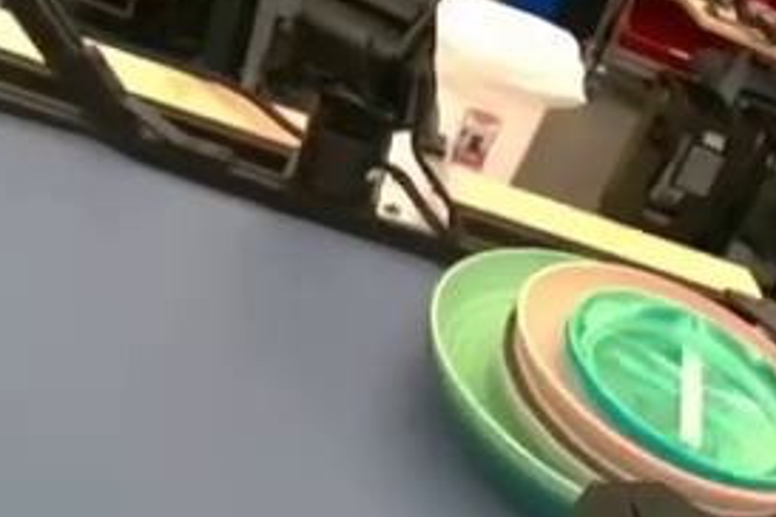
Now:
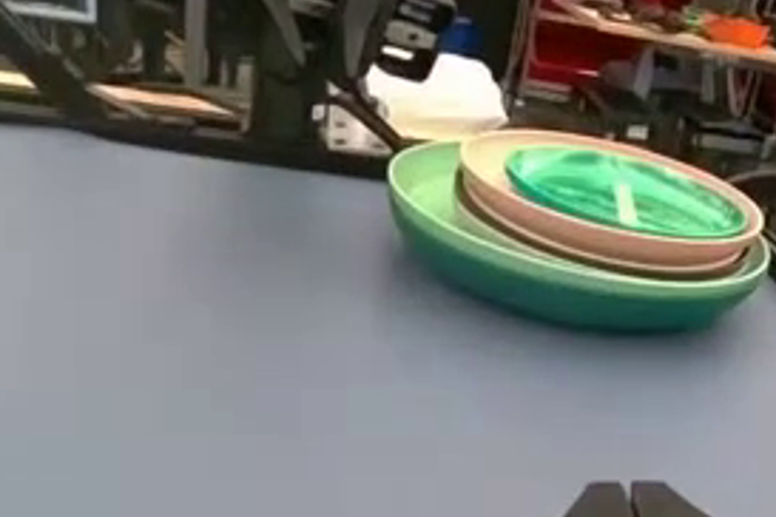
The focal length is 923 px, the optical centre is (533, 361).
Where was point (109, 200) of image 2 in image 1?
[114, 261]
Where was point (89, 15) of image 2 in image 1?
out of view
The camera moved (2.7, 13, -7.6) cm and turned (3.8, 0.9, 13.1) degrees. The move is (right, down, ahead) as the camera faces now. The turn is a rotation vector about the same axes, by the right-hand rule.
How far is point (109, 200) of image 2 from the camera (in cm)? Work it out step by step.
Same point in image 1: (114, 261)
Lens distortion: small
With the camera's turn undone = (114, 261) rotated by (-3.8, -0.9, -13.1) degrees = (92, 421)
Parallax in y = 421 - 200 = 221 px
Pixels from centre = 421 - 361 = 60 px
Depth = (focal length * move down - pixels from centre * move ahead) / parallax = (923 * 13 - 60 * (-7.6)) / 221 = (11999 - (-456)) / 221 = 12455 / 221 = 56.4 cm
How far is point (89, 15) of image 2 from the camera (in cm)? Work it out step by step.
Same point in image 1: out of view, so can't triangulate
Depth: about 233.0 cm
